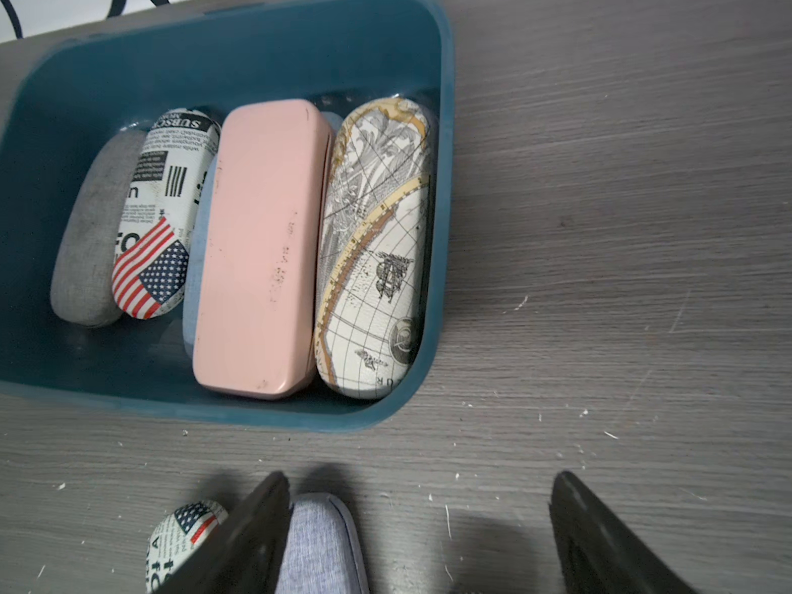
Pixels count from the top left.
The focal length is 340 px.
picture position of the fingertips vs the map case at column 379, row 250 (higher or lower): lower
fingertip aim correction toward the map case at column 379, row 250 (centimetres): 2.6 left, 2.8 up
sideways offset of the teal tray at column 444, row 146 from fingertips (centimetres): 0.8 right
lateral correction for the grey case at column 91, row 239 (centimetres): 26.1 left
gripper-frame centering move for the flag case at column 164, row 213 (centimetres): 19.8 left, 2.5 up
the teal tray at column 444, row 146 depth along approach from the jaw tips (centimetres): 13.2
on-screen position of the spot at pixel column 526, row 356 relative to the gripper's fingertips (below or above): above
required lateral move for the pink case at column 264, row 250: left
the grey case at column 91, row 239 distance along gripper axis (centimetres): 18.7
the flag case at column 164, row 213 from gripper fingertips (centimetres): 27.5
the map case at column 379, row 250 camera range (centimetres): 17.6
